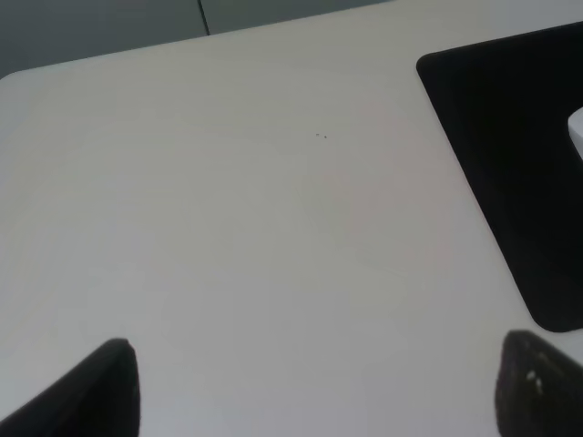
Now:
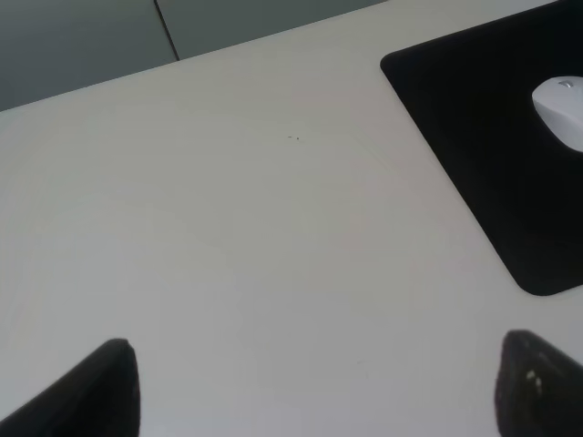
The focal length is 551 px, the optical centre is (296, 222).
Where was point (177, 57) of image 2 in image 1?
[207, 30]
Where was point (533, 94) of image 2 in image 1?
[569, 119]
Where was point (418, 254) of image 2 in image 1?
[435, 272]
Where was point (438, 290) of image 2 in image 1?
[452, 312]
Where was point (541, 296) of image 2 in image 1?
[552, 329]
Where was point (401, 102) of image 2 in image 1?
[432, 107]
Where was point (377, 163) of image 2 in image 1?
[403, 171]
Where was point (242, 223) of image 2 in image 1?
[264, 220]
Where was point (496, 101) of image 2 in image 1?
[529, 118]
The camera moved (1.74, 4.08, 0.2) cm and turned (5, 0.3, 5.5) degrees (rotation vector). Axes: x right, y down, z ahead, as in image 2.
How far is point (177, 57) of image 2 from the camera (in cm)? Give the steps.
Match in image 1: (207, 30)
Lens distortion: small
With the camera's turn undone = (207, 30) rotated by (-5, -0.3, -5.5) degrees = (191, 91)
Parallax in y = 91 - 57 = 34 px
Pixels from centre = 91 - 222 = -131 px
Depth = (focal length · move down - pixels from centre · move ahead) / parallax = (551 · 4.08 - (-131) · 0.2) / 34 = (2248.08 - (-26.2)) / 34 = 2274.28 / 34 = 66.9 cm
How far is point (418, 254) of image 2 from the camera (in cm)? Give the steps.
Match in image 1: (435, 272)
Lens distortion: small
With the camera's turn undone = (435, 272) rotated by (-5, -0.3, -5.5) degrees = (440, 307)
Parallax in y = 307 - 254 = 53 px
Pixels from centre = 307 - 222 = 85 px
Depth = (focal length · move down - pixels from centre · move ahead) / parallax = (551 · 4.08 - 85 · 0.2) / 53 = (2248.08 - 17) / 53 = 2231.08 / 53 = 42.1 cm
